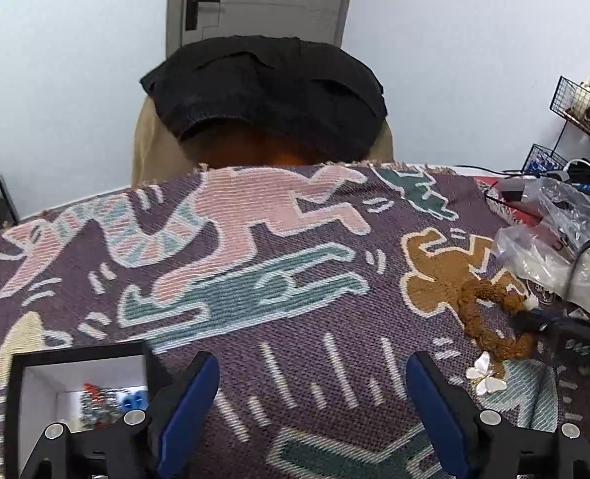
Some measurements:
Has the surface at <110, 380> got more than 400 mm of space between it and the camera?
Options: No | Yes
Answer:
No
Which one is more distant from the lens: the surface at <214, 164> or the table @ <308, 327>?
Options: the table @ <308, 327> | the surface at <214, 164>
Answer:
the surface at <214, 164>
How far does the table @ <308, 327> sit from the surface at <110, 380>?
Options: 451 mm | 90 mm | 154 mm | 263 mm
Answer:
154 mm
